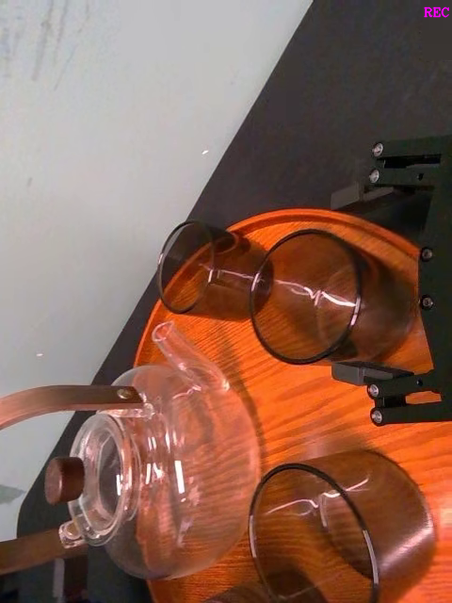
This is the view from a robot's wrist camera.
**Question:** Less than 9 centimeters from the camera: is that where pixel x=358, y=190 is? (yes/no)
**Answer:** no

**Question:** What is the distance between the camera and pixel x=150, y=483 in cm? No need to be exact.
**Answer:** 22 centimeters

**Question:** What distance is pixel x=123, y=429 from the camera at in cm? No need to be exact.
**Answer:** 23 centimeters

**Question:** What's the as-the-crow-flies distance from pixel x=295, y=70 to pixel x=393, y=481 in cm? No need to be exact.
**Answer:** 30 centimeters

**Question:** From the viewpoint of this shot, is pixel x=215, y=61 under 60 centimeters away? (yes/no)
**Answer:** yes

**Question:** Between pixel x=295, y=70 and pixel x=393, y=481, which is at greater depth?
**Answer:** pixel x=295, y=70

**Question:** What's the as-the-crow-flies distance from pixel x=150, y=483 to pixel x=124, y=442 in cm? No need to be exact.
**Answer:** 3 centimeters

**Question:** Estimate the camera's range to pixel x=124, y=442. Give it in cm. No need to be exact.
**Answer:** 23 centimeters

